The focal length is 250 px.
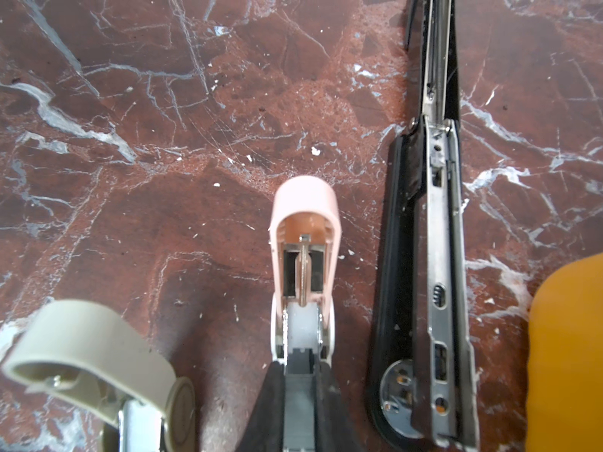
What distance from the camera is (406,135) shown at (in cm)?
15.2

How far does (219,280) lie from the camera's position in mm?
138

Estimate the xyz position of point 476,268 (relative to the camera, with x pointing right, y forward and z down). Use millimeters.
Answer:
(96, 142, 22)

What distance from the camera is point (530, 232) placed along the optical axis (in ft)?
0.49

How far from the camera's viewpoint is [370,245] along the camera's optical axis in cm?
14.5

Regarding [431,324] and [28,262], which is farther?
[28,262]

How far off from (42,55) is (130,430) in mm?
248

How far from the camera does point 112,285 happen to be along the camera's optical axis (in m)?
0.14

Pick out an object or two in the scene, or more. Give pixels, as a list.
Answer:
- open pink stapler [303, 203]

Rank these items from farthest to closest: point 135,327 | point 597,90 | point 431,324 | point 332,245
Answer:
point 597,90 > point 135,327 > point 431,324 > point 332,245

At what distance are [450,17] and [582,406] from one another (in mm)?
196

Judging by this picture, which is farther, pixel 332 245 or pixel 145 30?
pixel 145 30

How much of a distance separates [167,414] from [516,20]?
0.33 m

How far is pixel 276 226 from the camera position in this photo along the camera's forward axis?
76mm

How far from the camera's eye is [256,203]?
152 millimetres

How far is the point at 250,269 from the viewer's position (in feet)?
0.46

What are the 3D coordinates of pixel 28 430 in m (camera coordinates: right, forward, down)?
(-0.128, 0.115, 0.090)

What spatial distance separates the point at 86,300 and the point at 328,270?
0.13 metres
